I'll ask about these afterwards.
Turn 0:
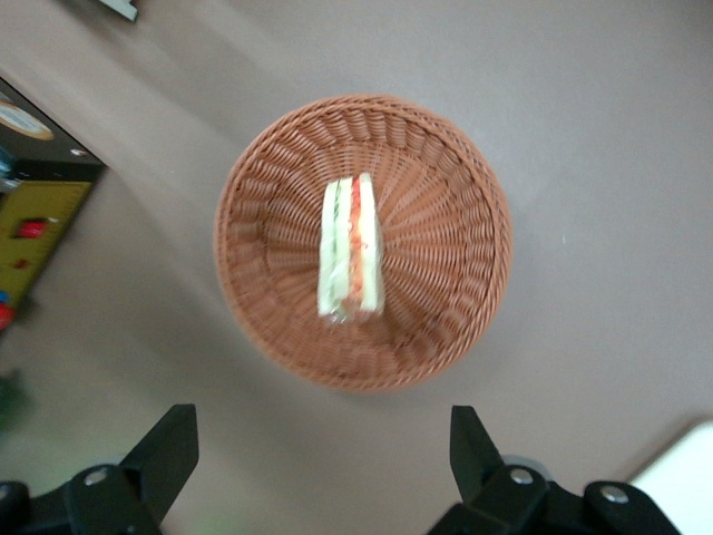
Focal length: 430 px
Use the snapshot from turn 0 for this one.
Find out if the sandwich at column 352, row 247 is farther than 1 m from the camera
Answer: No
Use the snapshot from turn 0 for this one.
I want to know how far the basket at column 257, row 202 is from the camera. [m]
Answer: It's roughly 0.456 m from the lens.
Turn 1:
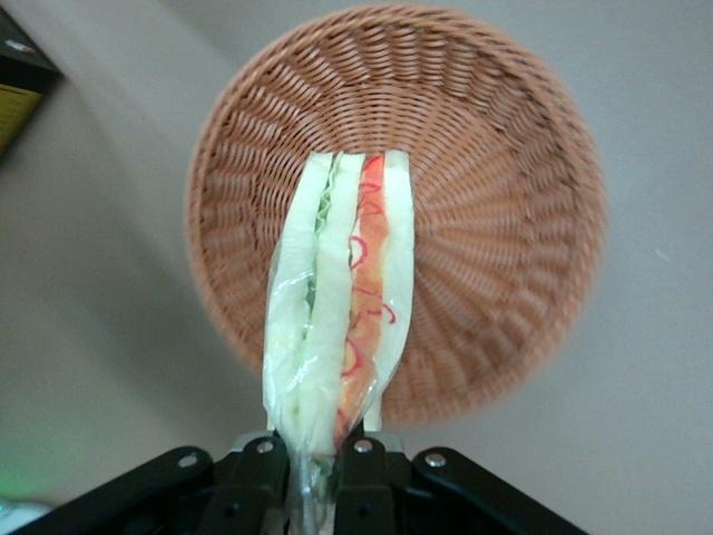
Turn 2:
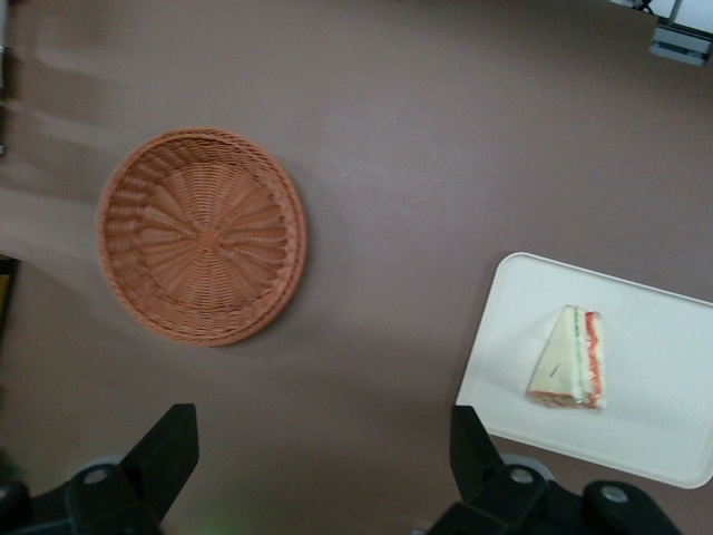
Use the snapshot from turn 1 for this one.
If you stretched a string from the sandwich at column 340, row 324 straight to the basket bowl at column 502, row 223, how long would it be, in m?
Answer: I get 0.221 m.
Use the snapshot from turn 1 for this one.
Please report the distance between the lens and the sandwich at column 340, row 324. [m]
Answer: Roughly 0.143 m.
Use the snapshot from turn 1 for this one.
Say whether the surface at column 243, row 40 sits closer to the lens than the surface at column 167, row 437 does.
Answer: Yes
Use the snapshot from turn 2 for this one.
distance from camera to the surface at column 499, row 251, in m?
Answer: It's about 0.609 m away.
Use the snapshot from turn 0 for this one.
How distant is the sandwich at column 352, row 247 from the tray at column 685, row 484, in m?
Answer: Somewhere around 0.461 m.
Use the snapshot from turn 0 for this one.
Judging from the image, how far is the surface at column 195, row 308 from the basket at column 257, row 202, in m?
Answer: That's roughly 0.160 m.
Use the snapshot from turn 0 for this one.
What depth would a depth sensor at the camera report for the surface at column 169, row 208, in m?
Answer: Roughly 0.497 m from the viewpoint.
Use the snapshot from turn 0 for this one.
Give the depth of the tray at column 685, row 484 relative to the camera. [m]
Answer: That's 0.480 m.
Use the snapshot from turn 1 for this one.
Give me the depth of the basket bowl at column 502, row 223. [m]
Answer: Roughly 0.324 m.
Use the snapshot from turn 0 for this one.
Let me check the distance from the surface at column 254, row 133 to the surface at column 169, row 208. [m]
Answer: ~0.134 m
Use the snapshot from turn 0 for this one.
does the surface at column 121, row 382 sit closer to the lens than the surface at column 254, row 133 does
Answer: No
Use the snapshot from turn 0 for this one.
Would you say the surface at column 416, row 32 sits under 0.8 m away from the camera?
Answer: Yes
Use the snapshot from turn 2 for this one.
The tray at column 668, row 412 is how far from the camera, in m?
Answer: The tray at column 668, row 412 sits about 0.613 m away.
